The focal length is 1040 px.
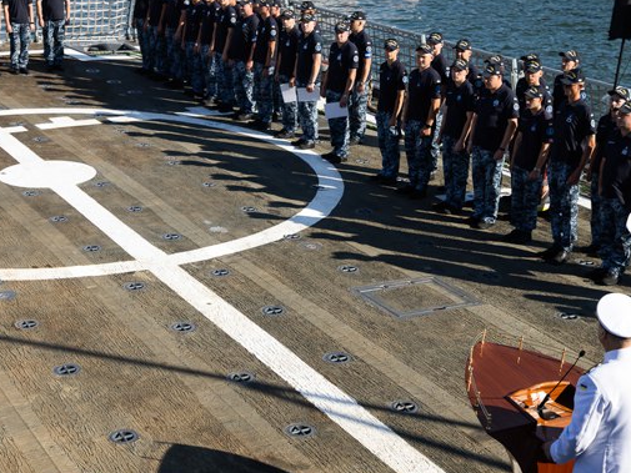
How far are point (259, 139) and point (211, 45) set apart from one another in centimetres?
240

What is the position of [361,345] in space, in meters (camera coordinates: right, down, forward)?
(0.42, 0.99, 9.53)

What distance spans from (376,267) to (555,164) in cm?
238

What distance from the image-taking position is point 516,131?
12.4m

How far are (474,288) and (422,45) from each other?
4163 mm

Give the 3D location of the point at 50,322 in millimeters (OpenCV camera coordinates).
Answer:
(-2500, 812, 9650)

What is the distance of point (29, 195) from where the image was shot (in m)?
13.0

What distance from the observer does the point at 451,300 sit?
10.6 m

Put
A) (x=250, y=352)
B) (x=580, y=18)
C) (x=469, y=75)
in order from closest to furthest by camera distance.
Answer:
1. (x=250, y=352)
2. (x=469, y=75)
3. (x=580, y=18)

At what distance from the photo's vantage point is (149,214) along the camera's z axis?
12.5 m

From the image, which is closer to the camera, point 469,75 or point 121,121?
point 469,75

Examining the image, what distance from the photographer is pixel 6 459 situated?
24.3ft

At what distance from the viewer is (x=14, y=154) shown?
14653 mm

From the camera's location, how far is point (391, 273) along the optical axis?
36.7 feet

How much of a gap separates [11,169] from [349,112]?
15.8 ft

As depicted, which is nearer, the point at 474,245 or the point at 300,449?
the point at 300,449

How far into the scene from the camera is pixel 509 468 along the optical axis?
775 centimetres

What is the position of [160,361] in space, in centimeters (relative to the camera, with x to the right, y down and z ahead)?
(-135, 109, 903)

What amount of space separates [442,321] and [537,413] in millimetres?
4007

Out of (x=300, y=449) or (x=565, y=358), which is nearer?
(x=300, y=449)

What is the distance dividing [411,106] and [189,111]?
16.2 feet

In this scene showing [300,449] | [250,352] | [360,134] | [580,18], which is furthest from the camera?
[580,18]

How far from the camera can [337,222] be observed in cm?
1259
